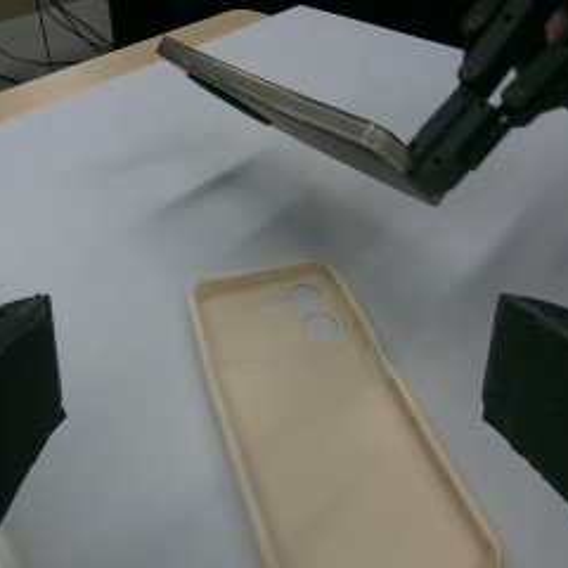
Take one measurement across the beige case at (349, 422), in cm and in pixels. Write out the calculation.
Actual size: about 8.5 cm
Endpoints: (231, 461), (414, 402)
Apparent size = sqrt((414 - 231)^2 + (461 - 402)^2) = 192 px
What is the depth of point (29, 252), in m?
0.302
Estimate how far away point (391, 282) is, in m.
0.289
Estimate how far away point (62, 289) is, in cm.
28.1
